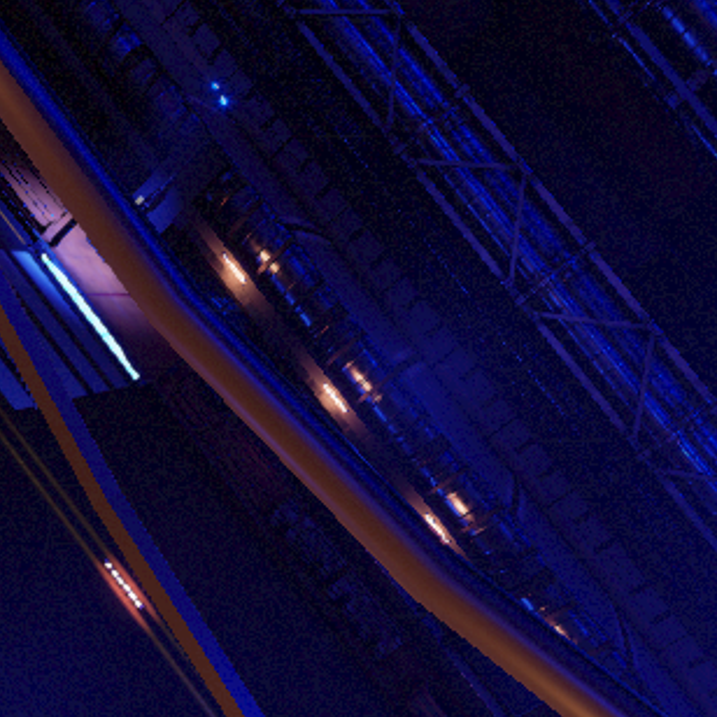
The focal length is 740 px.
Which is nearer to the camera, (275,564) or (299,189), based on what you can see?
(275,564)

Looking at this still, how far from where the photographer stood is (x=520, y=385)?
76.1ft

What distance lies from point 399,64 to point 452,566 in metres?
22.2

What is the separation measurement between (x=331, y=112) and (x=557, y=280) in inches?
338

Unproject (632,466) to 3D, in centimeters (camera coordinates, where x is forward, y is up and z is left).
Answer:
(2168, -314, -732)

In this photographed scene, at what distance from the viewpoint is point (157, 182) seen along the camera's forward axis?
23.4 m

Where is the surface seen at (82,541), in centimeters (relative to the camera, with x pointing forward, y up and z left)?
(1330, -348, 529)

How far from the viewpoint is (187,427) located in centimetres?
1999

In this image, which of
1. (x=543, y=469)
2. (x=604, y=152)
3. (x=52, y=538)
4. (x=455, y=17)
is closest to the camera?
(x=52, y=538)

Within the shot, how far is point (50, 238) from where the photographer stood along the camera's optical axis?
20844 mm

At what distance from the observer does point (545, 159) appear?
32.3m

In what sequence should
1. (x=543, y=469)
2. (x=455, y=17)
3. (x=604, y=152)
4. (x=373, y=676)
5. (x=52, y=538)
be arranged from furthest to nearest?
(x=604, y=152)
(x=455, y=17)
(x=543, y=469)
(x=373, y=676)
(x=52, y=538)

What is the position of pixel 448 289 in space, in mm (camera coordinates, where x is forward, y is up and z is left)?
(23420, 1864, -2463)

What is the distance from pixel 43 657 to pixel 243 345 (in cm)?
1177

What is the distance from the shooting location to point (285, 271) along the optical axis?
23191 millimetres

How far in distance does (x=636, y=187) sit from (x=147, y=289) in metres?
34.0

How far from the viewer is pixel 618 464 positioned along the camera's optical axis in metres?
22.8

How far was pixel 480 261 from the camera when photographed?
2207cm

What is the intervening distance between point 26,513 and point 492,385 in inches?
544

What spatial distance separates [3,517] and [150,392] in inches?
322

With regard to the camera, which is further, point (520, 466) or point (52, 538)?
point (520, 466)

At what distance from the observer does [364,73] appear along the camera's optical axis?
20908 millimetres

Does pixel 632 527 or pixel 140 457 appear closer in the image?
pixel 140 457
